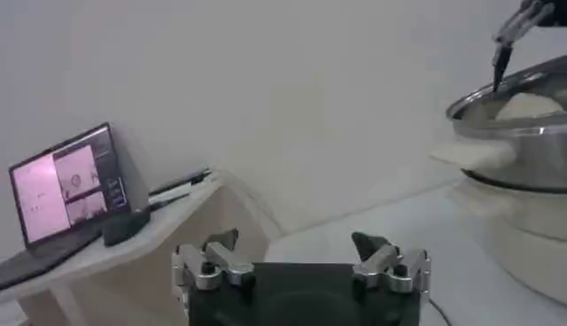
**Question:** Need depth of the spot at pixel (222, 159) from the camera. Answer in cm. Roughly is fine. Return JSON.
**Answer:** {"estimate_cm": 77}

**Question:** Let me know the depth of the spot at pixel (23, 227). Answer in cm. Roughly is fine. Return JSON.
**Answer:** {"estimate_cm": 85}

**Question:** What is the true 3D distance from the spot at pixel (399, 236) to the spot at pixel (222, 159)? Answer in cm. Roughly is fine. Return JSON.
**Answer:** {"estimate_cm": 46}

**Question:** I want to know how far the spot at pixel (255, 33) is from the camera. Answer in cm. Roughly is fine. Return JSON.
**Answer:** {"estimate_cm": 67}

